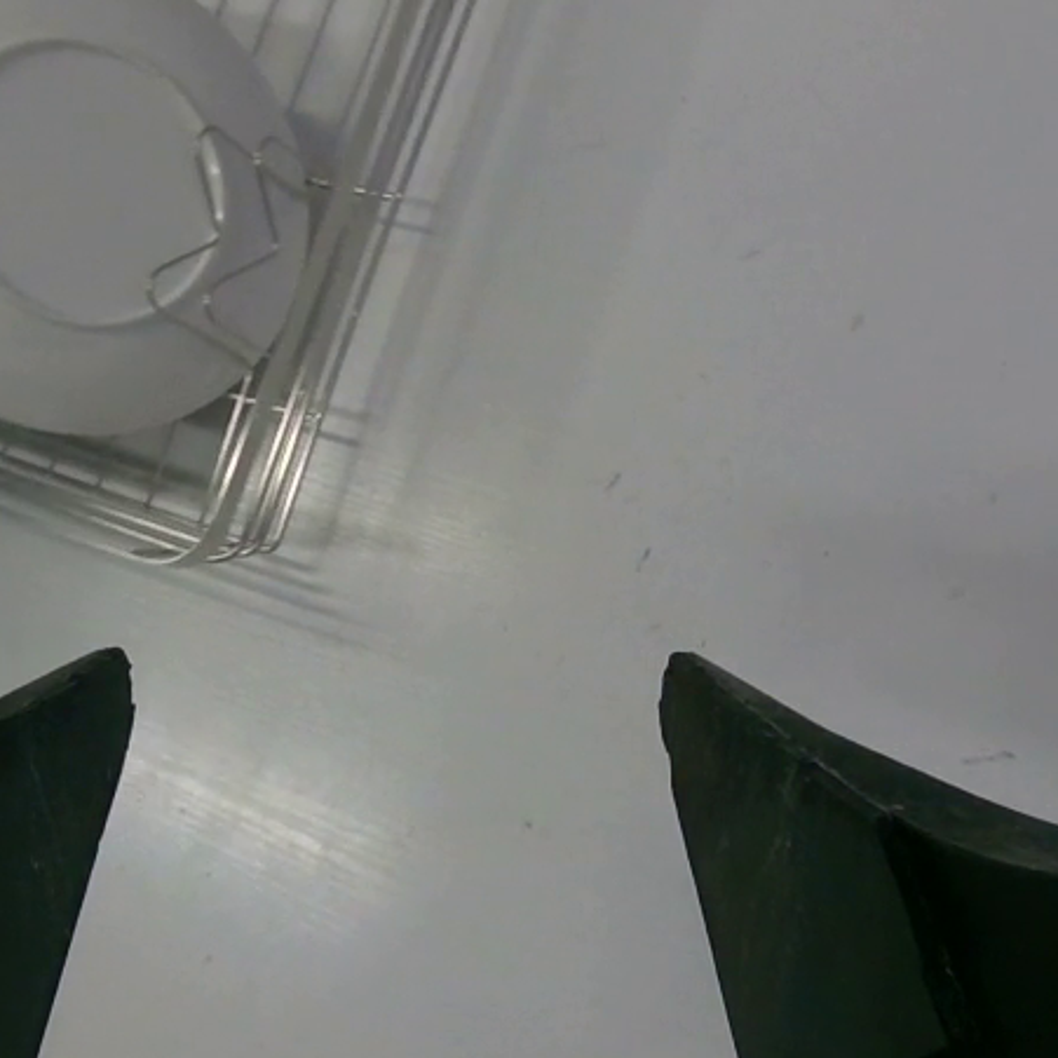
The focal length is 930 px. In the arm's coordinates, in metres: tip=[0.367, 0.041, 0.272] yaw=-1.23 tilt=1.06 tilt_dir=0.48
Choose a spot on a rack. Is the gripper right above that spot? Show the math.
Rack: at (350, 59)
Spot straight below the gripper: (572, 698)
Offset right in the image ≈ -0.099 m
Offset up in the image ≈ 0.316 m
Image right, in the arm's axes = (cos(yaw), sin(yaw)) = (cos(-1.23), sin(-1.23)) = (0.334, -0.942)
Image up, in the arm's axes = (-sin(yaw), cos(yaw)) = (0.942, 0.334)
Move = offset right · image right + offset up · image up = -0.099 · (0.334, -0.942) + 0.316 · (0.942, 0.334) = (0.265, 0.199) m
Goal = tip + move = (0.367, 0.041) + (0.265, 0.199) = (0.632, 0.240) m
Distance to move = √(0.265² + 0.199²) = 0.331 m
Lined up (within 0.02 m)? 0.331 ≥ 0.02, so no
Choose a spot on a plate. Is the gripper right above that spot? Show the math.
Plate: at (22, 153)
Spot straight below the gripper: (572, 698)
Offset right in the image ≈ -0.203 m
Offset up in the image ≈ 0.220 m
Image right, in the arm's axes = (cos(yaw), sin(yaw)) = (cos(-1.23), sin(-1.23)) = (0.334, -0.942)
Image up, in the arm's axes = (-sin(yaw), cos(yaw)) = (0.942, 0.334)
Move = offset right · image right + offset up · image up = -0.203 · (0.334, -0.942) + 0.220 · (0.942, 0.334) = (0.139, 0.265) m
Goal = tip + move = (0.367, 0.041) + (0.139, 0.265) = (0.506, 0.306) m
Distance to move = √(0.139² + 0.265²) = 0.299 m
Lined up (within 0.02 m)? 0.299 ≥ 0.02, so no
